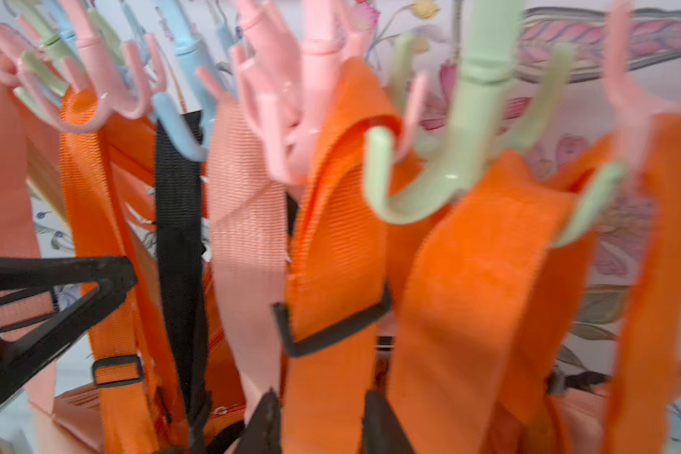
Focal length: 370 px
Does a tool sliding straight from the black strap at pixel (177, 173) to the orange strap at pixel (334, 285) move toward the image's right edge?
Yes.
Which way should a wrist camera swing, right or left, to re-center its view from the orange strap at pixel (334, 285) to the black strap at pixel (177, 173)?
Left.
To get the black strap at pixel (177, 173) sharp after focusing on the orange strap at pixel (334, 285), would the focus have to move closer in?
No.
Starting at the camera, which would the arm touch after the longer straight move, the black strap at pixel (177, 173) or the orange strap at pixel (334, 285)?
The black strap.
